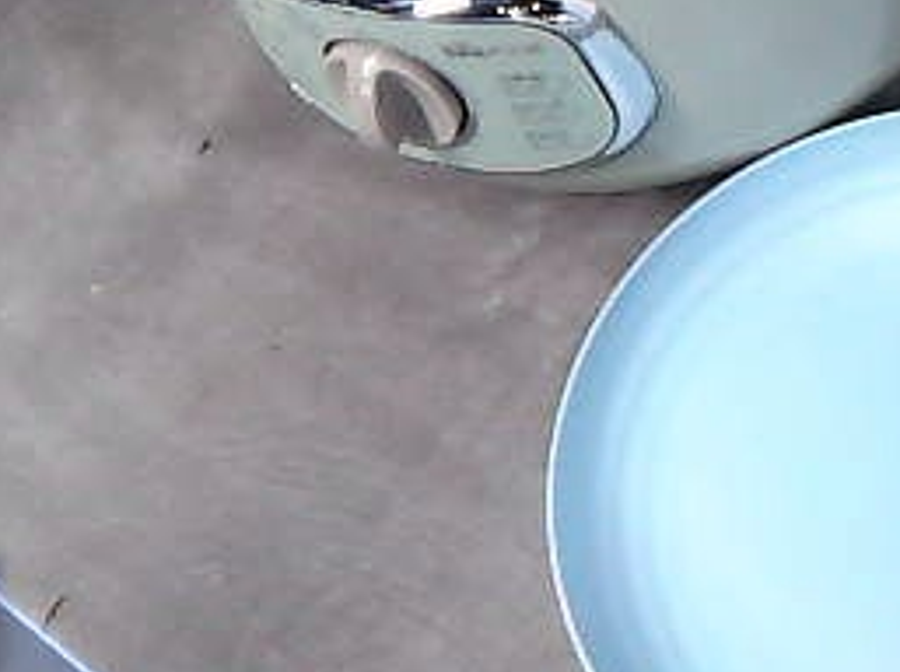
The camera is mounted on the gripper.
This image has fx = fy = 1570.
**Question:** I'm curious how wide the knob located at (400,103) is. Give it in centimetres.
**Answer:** Approximately 3.9 centimetres

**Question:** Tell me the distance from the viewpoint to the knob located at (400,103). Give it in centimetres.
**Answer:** Approximately 40.1 centimetres

